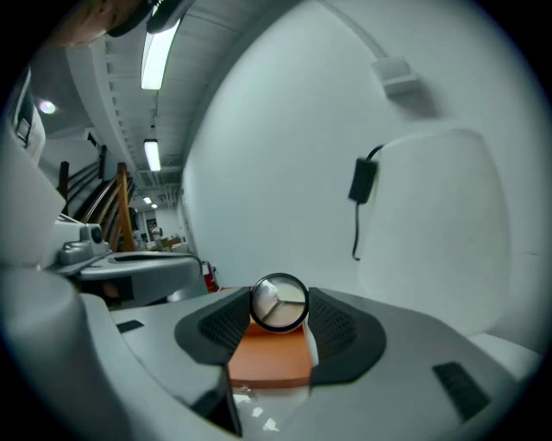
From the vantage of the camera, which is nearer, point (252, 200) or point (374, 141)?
point (374, 141)

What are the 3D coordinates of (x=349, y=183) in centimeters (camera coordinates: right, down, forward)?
(17.5, -9.4, 28.7)

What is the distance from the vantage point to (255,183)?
0.56 m

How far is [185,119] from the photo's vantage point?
1.33m

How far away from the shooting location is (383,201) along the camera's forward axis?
11.8 cm

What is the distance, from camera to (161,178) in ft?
8.30

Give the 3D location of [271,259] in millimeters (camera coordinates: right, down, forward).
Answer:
(-29, 171, 579)

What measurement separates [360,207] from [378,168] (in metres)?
0.18

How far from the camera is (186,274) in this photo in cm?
10.1

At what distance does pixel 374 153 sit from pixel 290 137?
0.34 m

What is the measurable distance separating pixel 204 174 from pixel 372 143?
51.05 inches

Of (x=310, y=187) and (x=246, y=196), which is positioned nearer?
(x=310, y=187)

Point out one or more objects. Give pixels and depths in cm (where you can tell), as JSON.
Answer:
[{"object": "box", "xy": [268, 353]}, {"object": "compact", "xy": [279, 303], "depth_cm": 10.0}]

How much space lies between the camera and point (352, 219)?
0.30 meters

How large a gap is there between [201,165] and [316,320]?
1.50 m

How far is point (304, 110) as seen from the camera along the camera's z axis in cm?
32.3

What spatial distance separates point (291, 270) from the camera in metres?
0.49

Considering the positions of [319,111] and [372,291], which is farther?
[319,111]
